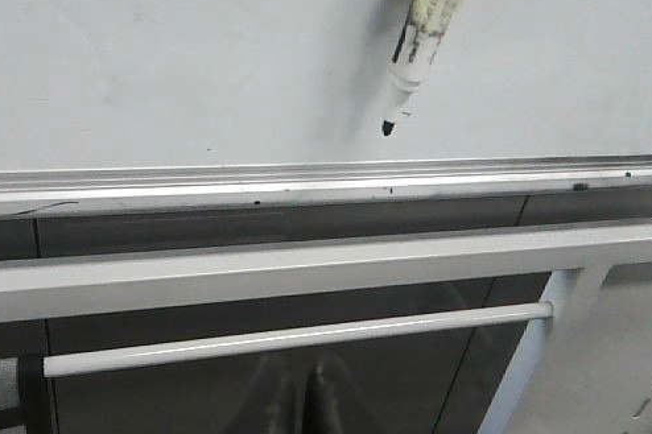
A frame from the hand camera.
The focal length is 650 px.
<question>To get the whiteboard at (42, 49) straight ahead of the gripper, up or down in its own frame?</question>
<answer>To aim directly at the whiteboard at (42, 49), the end effector must shift, in its own frame, up.</answer>
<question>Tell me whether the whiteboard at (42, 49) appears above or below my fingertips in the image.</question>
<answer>The whiteboard at (42, 49) appears above the fingertips in the image.</answer>
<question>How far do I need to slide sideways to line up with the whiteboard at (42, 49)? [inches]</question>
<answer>For the whiteboard at (42, 49): 3.4 in to the left.</answer>
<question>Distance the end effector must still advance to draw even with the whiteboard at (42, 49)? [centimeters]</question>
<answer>The whiteboard at (42, 49): 13.3 cm.</answer>
